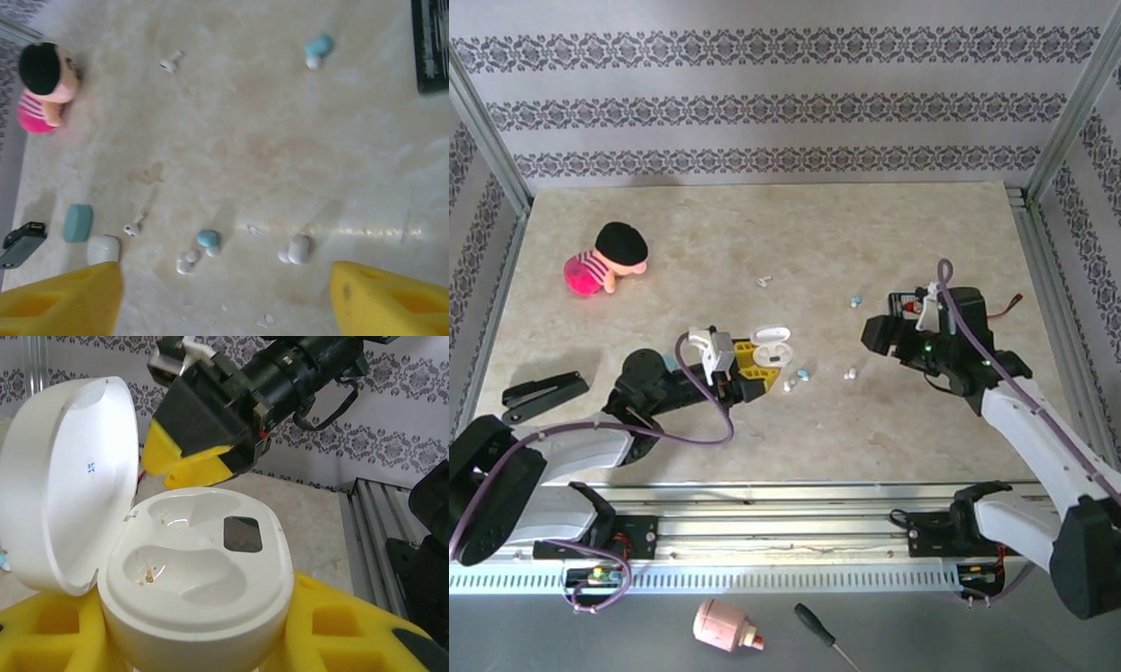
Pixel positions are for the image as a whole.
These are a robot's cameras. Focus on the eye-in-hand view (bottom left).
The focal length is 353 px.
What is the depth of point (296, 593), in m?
0.070
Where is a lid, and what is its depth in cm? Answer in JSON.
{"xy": [65, 478], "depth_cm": 7.8}
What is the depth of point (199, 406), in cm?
23.6
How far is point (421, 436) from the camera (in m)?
0.628
